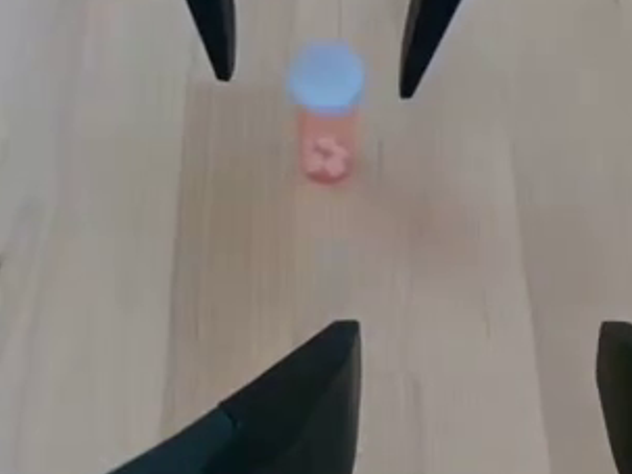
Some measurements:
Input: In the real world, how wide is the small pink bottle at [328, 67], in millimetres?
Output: 21 mm
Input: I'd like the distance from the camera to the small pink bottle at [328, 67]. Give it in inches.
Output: 9.2 in
